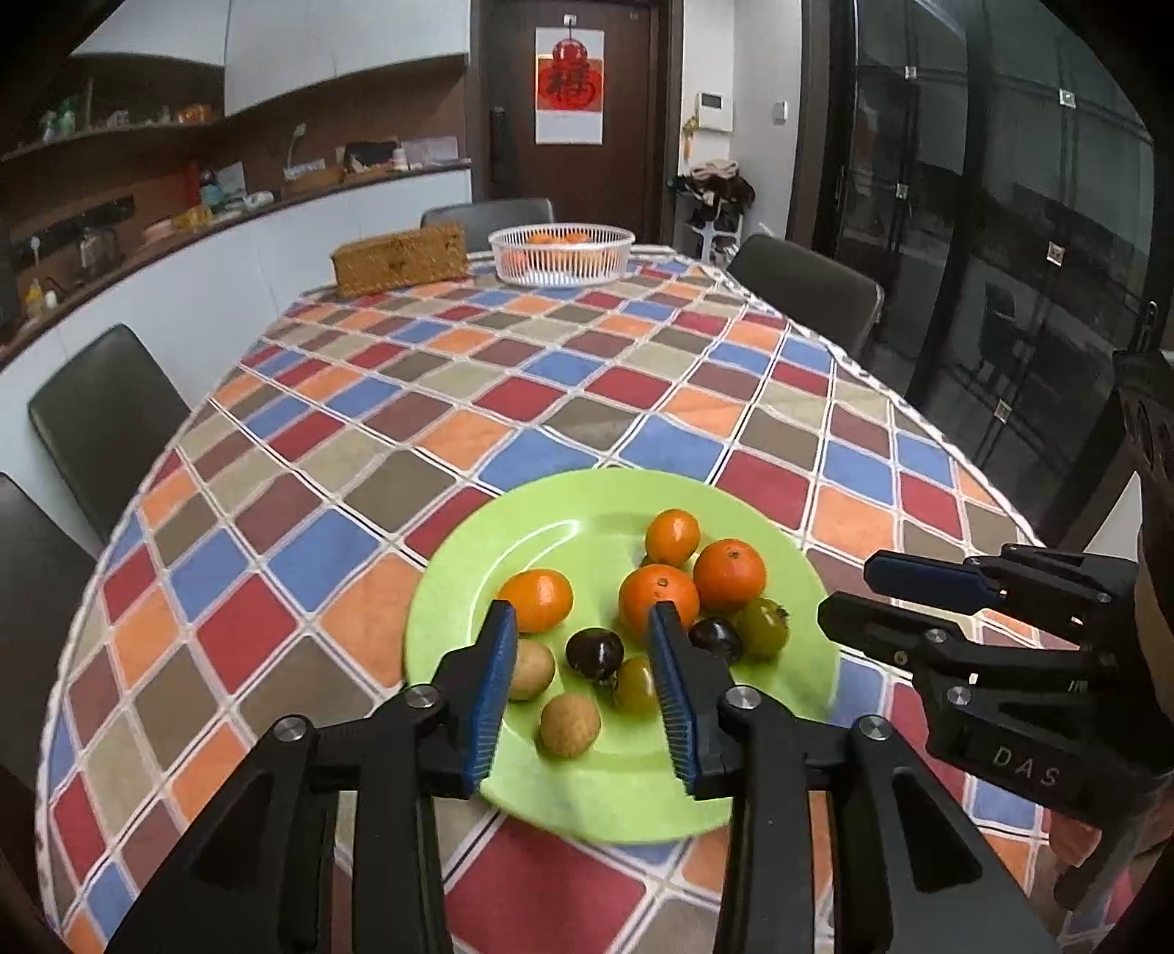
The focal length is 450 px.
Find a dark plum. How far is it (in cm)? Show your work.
Position in the image: (595, 652)
Opposite edges: (566, 647), (622, 664)
Apparent size = sqrt((622 - 566)^2 + (664 - 647)^2) = 59 px
Real size ≈ 2.6 cm
Distance from the camera = focal length * real size / apparent size = 450 * 2.6 / 59 = 19.8 cm
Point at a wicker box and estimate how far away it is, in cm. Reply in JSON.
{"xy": [400, 259], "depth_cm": 68.3}
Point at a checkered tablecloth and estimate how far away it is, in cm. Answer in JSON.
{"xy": [514, 382], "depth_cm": 42.6}
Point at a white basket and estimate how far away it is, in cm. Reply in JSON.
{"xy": [562, 254], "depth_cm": 67.6}
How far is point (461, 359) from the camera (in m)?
0.47
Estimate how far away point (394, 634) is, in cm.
22.2
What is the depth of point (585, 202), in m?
1.93
